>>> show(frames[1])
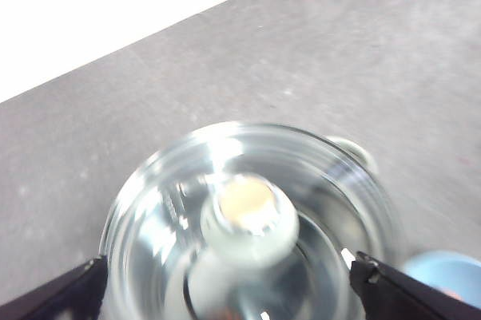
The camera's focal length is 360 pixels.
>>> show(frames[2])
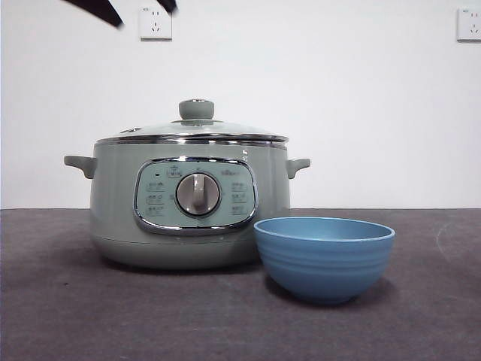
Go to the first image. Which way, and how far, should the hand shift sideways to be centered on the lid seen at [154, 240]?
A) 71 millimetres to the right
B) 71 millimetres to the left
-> B
